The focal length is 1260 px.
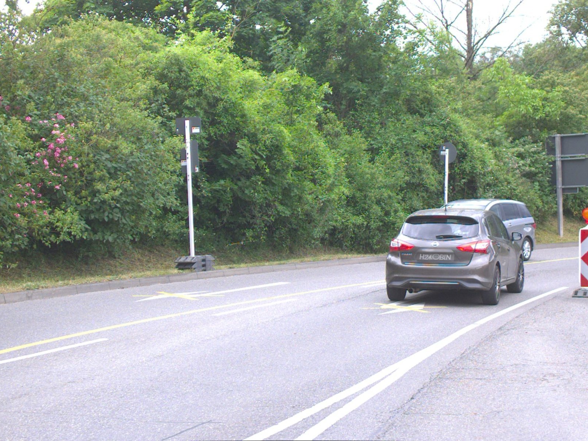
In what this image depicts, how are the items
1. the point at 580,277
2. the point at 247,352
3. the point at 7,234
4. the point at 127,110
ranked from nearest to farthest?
the point at 247,352 < the point at 7,234 < the point at 127,110 < the point at 580,277

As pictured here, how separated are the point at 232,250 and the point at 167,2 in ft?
47.5

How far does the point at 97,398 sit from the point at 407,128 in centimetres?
2687

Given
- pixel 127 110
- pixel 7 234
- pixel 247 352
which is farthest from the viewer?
pixel 127 110

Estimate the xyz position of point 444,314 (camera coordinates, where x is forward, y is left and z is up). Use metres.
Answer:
(18.55, -2.21, -1.38)

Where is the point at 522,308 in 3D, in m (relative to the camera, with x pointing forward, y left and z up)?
(19.73, -3.58, -1.37)

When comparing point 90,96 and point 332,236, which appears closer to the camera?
point 90,96

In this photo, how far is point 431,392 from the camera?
433 inches

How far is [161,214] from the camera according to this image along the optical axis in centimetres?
2395

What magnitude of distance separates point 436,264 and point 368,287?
420 cm

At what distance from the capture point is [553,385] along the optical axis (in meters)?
11.4

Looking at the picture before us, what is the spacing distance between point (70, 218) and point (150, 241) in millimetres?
5363

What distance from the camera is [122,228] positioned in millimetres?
24445

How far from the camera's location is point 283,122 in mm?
28374

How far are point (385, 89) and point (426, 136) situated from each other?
7.96 ft

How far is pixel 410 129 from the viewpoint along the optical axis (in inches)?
1428

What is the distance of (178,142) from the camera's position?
26.6 m

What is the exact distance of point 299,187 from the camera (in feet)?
96.0

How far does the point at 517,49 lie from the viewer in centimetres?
4685

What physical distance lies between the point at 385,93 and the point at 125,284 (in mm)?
17152

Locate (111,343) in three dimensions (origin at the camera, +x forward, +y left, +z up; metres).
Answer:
(14.35, 2.08, -1.40)

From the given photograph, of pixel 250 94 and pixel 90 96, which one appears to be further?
pixel 250 94

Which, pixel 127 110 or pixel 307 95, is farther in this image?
pixel 307 95
